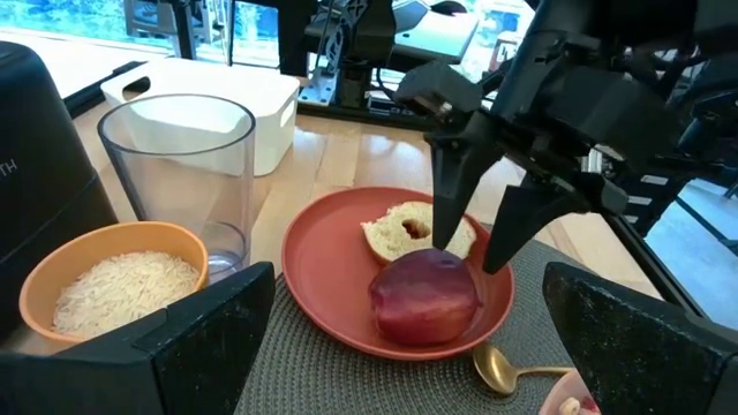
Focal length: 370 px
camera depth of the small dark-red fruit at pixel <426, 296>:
25.6 centimeters.
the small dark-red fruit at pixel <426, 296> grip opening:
7.5 centimeters.
